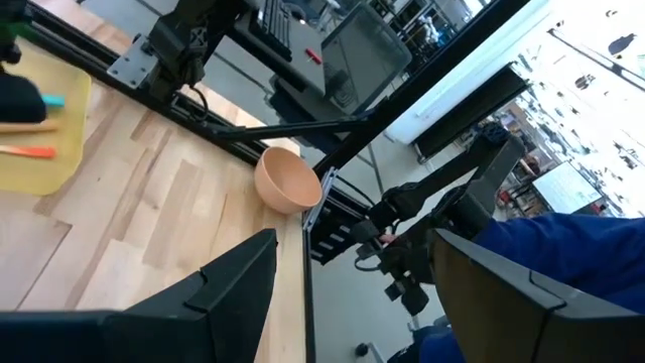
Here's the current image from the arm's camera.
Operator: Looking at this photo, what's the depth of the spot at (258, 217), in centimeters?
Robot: 63 centimeters
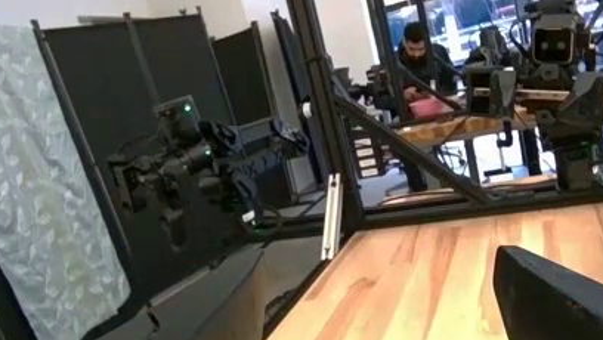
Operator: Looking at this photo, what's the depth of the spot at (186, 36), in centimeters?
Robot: 370 centimeters
